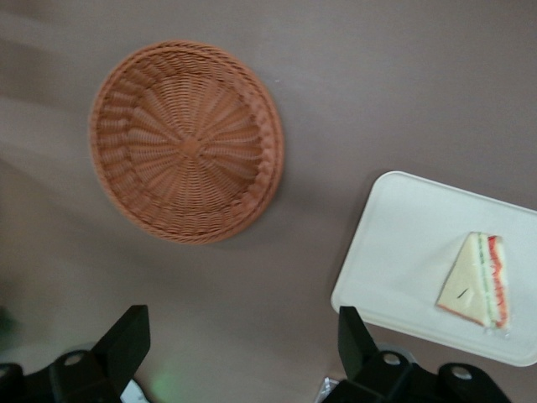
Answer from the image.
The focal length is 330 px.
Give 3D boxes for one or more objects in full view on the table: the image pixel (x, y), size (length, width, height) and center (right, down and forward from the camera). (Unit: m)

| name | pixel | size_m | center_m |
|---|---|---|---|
| brown wicker basket | [187, 143] | [0.281, 0.281, 0.060] | [-0.120, -0.082, 0.500] |

